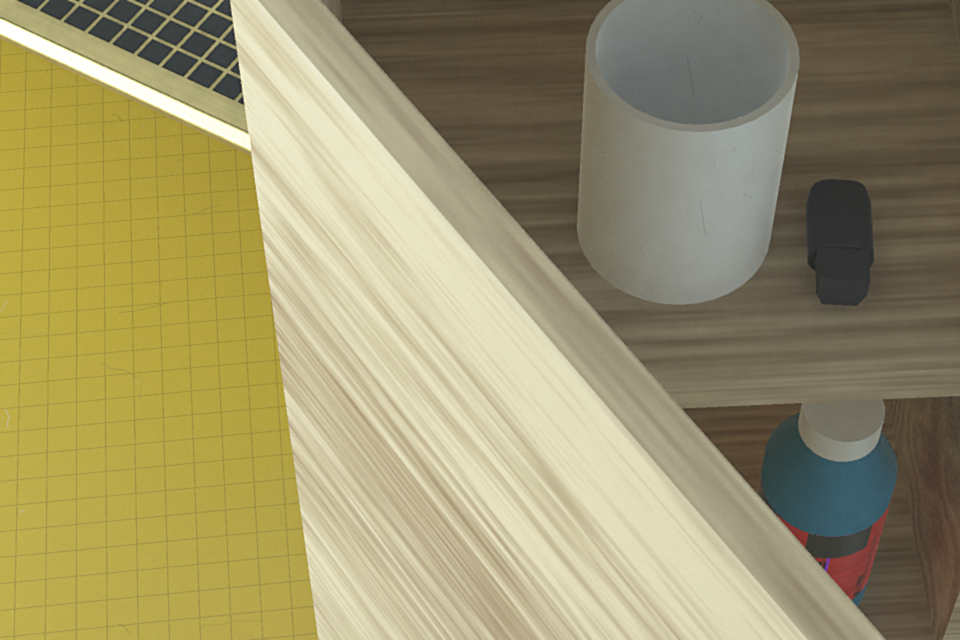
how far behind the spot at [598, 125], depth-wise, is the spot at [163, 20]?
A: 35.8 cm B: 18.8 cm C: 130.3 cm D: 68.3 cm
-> D
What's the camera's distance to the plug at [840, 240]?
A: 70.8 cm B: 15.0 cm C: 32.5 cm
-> A
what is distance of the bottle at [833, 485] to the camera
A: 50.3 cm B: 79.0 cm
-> B
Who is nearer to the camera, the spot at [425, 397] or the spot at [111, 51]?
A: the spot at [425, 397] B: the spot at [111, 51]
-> A
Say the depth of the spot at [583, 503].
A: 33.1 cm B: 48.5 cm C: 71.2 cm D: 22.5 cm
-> B
